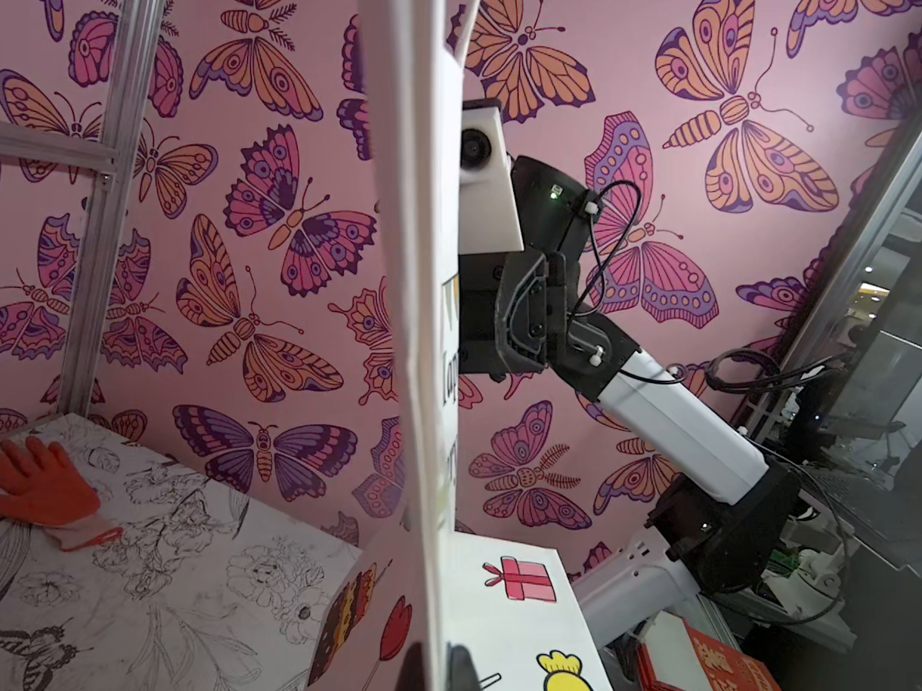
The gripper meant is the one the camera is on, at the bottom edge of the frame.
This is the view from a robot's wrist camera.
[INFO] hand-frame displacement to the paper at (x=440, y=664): Left by 0.0 cm, up by 1.4 cm and back by 0.8 cm.
